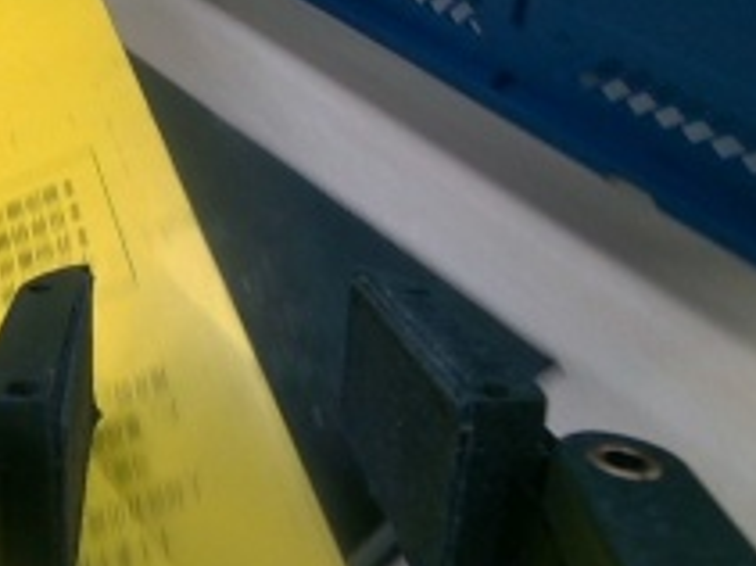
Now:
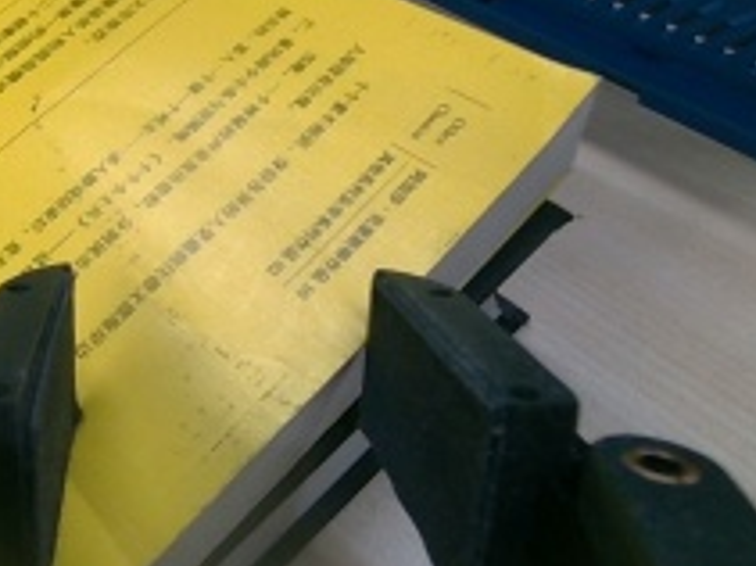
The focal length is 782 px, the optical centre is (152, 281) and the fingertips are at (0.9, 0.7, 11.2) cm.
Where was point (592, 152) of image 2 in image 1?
[603, 261]
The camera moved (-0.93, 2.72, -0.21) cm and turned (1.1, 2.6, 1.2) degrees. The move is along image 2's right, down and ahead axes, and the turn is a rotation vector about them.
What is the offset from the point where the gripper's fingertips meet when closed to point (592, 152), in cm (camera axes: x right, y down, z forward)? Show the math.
Same point in image 1: (603, 261)
Lens distortion: small
Without the rotation = (603, 261) rotated by (-1.1, -2.6, -1.2) degrees = (556, 267)
Parallax in y = 267 - 152 = 115 px
Pixels from centre = 267 - 281 = -14 px
Depth = (focal length × move down - pixels from centre × move ahead) / parallax = (782 × 2.72 - (-14) × (-0.21)) / 115 = (2127.04 - 2.94) / 115 = 2124.1 / 115 = 18.5 cm
Right of the camera = (x - centre x) × depth / focal length = (592 - 152) × 18.5 / 782 = 10.4 cm
Down from the camera = (y - centre y) × depth / focal length = (152 - 281) × 18.5 / 782 = -3.1 cm
From the fingertips = (right, down, depth) - fingertips = (10.4, -3.1, 18.5) - (0.9, 0.7, 11.2) = (9.5, -3.8, 7.3) cm
If I closed now, would that point be between the fingertips? no
